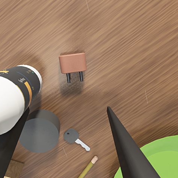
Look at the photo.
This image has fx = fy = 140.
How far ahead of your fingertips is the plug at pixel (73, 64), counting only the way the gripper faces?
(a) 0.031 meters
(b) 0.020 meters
a
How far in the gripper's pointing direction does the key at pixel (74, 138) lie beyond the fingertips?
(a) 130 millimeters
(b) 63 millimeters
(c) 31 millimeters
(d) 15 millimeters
d
